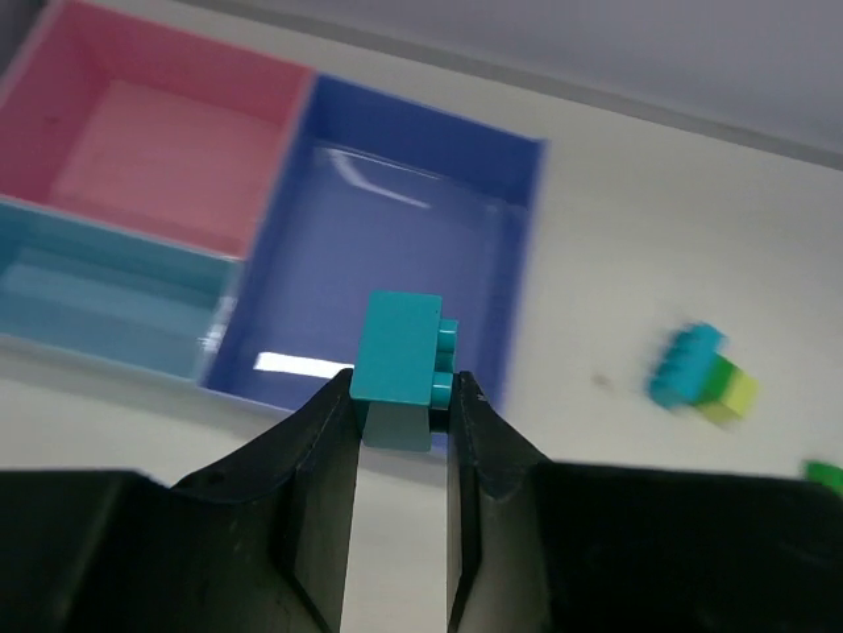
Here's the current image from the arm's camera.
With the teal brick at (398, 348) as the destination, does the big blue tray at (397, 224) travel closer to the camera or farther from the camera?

closer

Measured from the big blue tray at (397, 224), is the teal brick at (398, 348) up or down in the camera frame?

down

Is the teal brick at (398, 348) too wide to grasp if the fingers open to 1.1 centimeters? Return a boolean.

true

